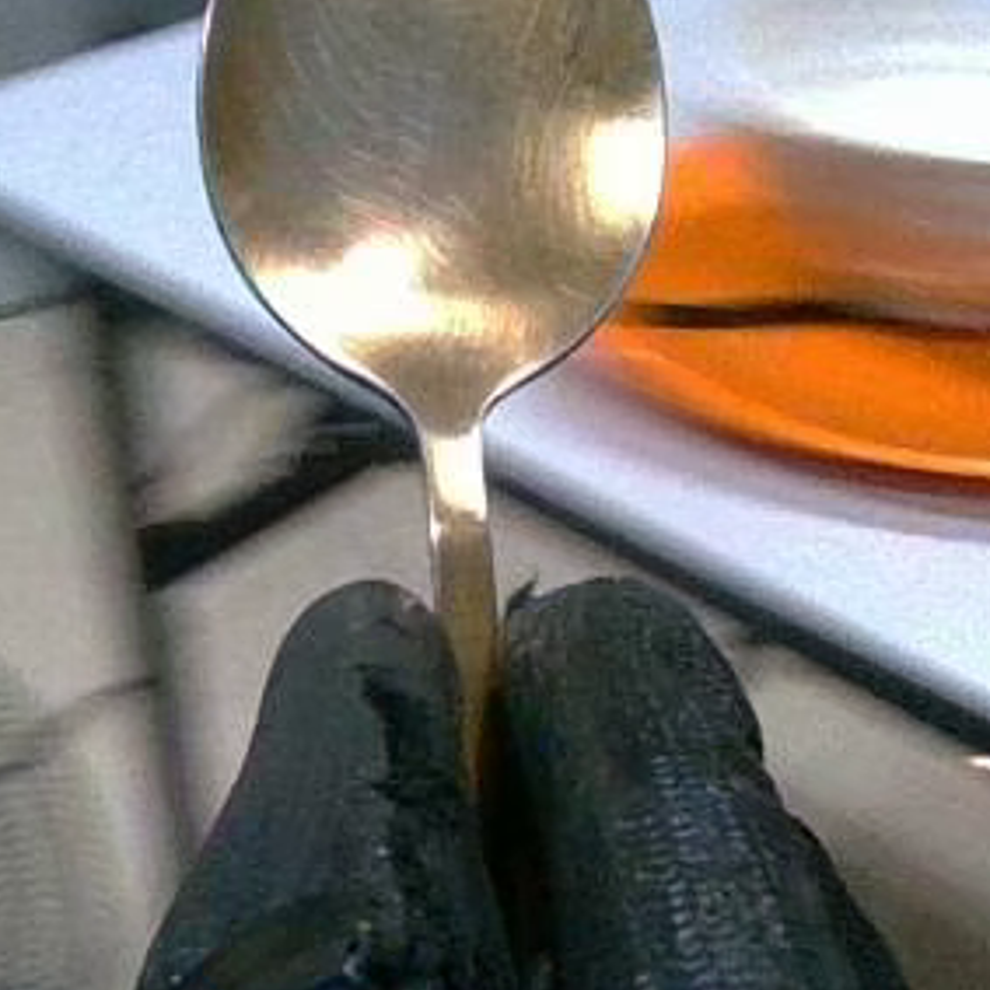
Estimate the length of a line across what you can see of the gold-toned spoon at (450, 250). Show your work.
Physical size ~ 3.7 cm
Edges: (283, 324), (667, 155)
Size in the image = sqrt((667 - 283)**2 + (324 - 155)**2) = 420 px
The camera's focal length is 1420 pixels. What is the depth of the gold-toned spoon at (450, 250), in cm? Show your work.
Depth = focal length * physical size / size in the image = 1420 * 3.7 / 420 = 12.5 cm
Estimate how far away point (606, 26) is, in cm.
12.4
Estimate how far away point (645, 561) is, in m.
0.311
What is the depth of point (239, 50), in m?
0.122
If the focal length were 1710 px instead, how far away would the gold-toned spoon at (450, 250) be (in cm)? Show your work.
Depth = focal length * physical size / size in the image = 1710 * 3.7 / 420 = 15.1 cm
